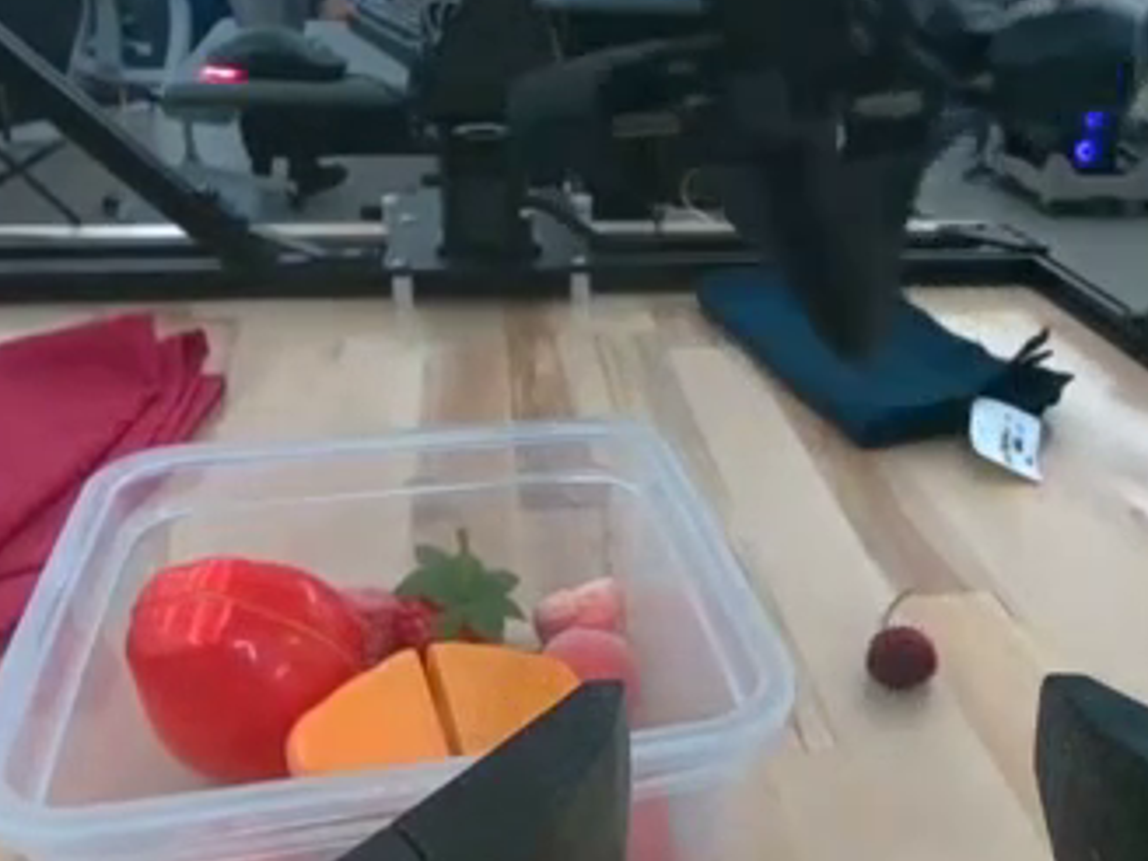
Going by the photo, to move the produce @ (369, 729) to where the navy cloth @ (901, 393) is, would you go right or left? Right
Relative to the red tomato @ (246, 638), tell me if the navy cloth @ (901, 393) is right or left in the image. Right
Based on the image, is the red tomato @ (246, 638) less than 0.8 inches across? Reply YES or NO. NO
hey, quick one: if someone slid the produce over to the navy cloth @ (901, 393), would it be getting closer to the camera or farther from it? Farther
